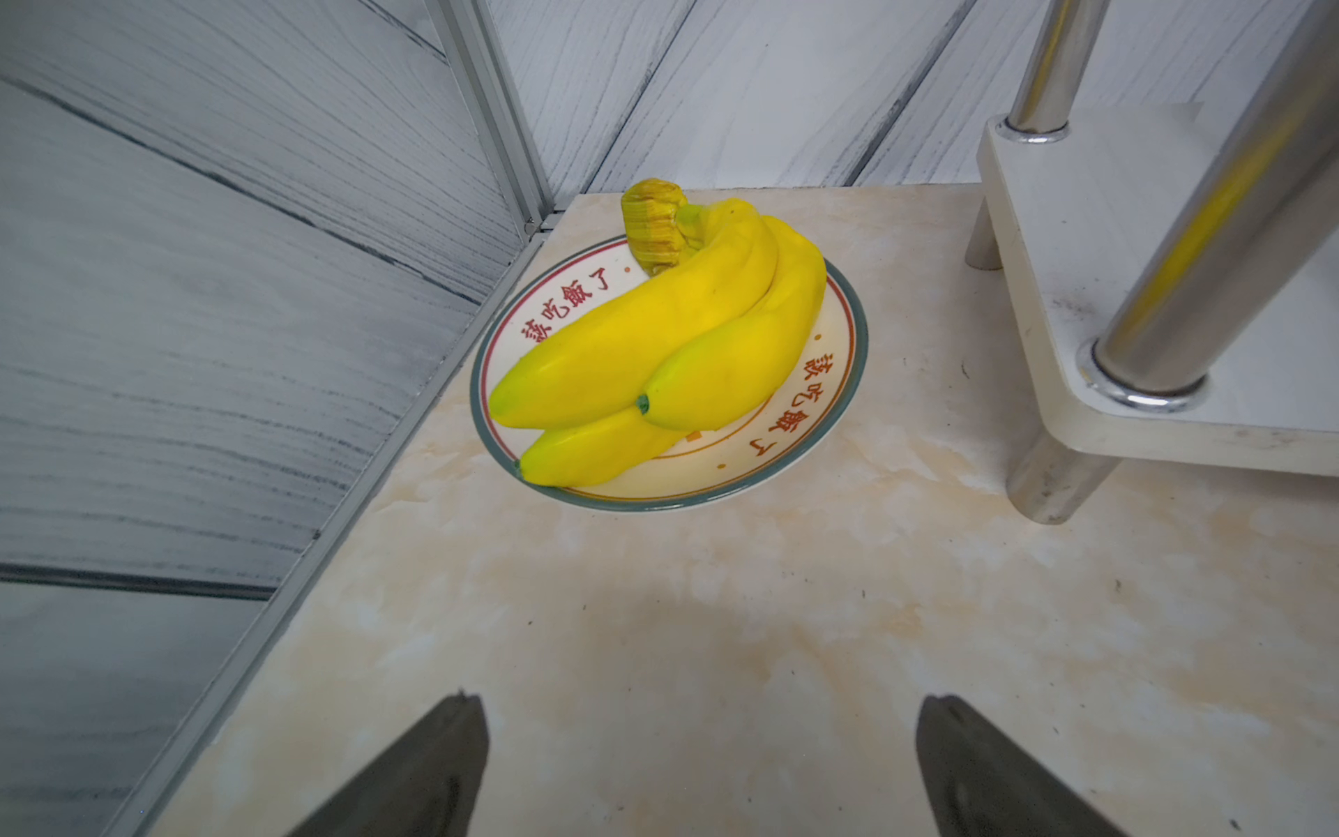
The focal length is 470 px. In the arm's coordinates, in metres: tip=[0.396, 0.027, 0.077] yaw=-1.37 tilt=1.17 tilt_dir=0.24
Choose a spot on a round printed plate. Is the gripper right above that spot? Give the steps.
Round printed plate: pixel (718, 463)
Where the gripper would land: (709, 764)
Error right in the picture ≈ 0.008 m
Error up in the picture ≈ 0.097 m
Picture right, in the arm's axes = (cos(yaw), sin(yaw)) = (cos(-1.37), sin(-1.37)) = (0.199, -0.980)
Picture up, in the arm's axes = (-sin(yaw), cos(yaw)) = (0.980, 0.199)
Move = error right × picture right + error up × picture up = 0.008 × (0.199, -0.980) + 0.097 × (0.980, 0.199) = (0.097, 0.011) m
Target = tip + move = (0.396, 0.027) + (0.097, 0.011) = (0.493, 0.038) m
Distance to move = √(0.097² + 0.011²) = 0.098 m
Lined up (within 0.02 m)? 0.098 ≥ 0.02, so no
